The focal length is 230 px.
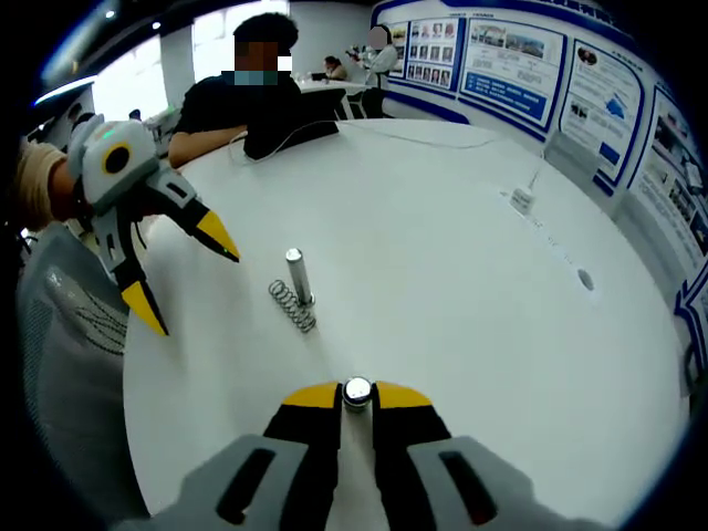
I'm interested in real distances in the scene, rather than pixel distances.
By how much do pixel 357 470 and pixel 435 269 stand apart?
0.628ft

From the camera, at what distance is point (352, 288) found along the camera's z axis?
8.17 inches

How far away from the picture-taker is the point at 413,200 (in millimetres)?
303

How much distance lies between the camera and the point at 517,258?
0.799 ft

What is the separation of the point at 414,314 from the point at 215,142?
615mm

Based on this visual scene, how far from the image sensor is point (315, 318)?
18.6 cm

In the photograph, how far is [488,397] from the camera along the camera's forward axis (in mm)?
144

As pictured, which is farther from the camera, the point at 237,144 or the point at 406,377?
the point at 237,144

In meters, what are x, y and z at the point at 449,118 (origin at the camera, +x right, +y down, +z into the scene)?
(1.101, -1.861, 2.198)

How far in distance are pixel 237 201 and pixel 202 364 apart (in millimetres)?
235

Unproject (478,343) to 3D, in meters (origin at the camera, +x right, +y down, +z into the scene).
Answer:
(0.103, 0.060, 0.175)

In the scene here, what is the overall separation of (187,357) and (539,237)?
0.463m

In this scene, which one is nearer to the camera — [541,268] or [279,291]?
[279,291]

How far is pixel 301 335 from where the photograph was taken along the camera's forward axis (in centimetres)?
17.6

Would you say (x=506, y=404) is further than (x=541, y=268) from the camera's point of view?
No

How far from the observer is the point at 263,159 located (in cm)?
39.2

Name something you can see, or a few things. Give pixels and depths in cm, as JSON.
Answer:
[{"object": "loose spring", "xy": [293, 306], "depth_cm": 19.1}, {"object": "bare pin", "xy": [295, 271], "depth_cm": 15.7}]

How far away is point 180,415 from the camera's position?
119 mm
